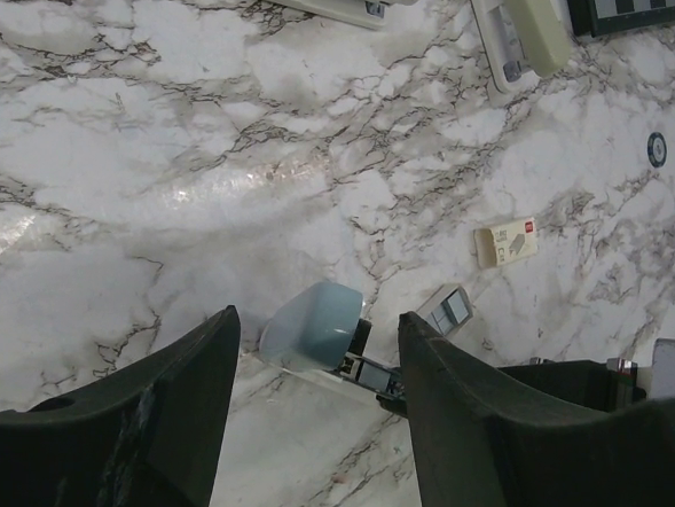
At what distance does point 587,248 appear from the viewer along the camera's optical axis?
0.431 metres

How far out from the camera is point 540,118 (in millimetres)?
393

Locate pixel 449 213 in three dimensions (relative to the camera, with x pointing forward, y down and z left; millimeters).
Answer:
(332, -29, -83)

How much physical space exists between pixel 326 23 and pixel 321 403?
233mm

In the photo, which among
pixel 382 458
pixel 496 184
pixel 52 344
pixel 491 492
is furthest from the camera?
pixel 496 184

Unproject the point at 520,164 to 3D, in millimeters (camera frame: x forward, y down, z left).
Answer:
(377, -74, -154)

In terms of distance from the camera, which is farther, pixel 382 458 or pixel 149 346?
pixel 382 458

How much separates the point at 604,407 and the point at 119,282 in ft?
0.757

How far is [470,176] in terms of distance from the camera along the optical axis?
1.131 feet

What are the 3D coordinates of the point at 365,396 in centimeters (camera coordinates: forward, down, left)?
(28.9, 9.3, -1.8)

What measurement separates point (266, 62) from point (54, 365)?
0.624ft

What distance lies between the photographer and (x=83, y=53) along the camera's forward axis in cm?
20.8

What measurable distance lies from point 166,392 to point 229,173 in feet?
0.577

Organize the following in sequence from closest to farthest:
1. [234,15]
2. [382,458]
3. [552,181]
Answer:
1. [234,15]
2. [382,458]
3. [552,181]

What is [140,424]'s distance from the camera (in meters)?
0.073

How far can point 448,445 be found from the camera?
0.082 m

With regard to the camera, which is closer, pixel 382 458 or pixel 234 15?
pixel 234 15

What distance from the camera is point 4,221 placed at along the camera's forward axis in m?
0.190

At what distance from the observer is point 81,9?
0.208 metres

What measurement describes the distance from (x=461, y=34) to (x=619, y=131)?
23.8cm

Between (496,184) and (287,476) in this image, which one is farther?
(496,184)

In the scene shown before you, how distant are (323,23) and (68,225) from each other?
0.187 metres

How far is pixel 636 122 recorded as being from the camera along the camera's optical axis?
0.486 metres
